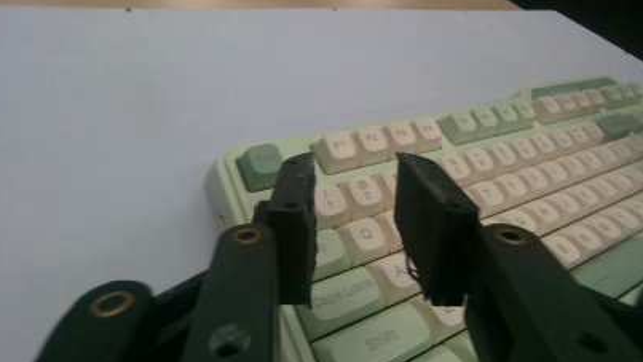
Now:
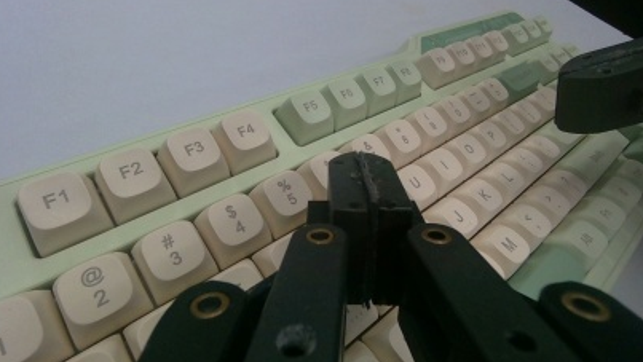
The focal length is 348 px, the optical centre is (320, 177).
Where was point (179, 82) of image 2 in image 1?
[355, 101]
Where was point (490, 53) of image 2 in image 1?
[589, 104]
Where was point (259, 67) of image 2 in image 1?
[405, 99]
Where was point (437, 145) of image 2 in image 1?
[546, 160]
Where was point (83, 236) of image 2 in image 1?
[346, 168]
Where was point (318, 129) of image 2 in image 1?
[466, 136]
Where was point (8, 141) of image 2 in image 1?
[266, 122]
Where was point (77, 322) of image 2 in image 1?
[359, 203]
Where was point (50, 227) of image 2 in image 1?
[338, 157]
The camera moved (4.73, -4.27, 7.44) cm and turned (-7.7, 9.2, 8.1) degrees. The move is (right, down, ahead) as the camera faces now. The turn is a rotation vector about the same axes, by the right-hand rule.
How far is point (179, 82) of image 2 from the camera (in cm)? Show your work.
Same point in image 1: (355, 101)
Lens distortion: small
Corrected for the turn = (355, 101) rotated by (7.7, -9.2, -8.1) degrees = (284, 50)
Parallax in x = 284 - 179 = 105 px
Pixels from centre = 284 - 320 = -36 px
Depth = (focal length * move right - pixels from centre * move ahead) / parallax = (348 * 4.73 - (-36) * 7.44) / 105 = (1646.04 - (-267.84)) / 105 = 1913.88 / 105 = 18.2 cm
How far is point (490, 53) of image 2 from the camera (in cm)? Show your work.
Same point in image 1: (589, 104)
Lens distortion: small
Corrected for the turn = (589, 104) rotated by (7.7, -9.2, -8.1) degrees = (503, 32)
Parallax in y = 32 - 53 = -21 px
Pixels from centre = 32 - 177 = -145 px
Depth = (focal length * move down - pixels from centre * move ahead) / parallax = (348 * (-4.27) - (-145) * 7.44) / (-21) = (-1485.96 - (-1078.8)) / (-21) = -407.16 / (-21) = 19.4 cm
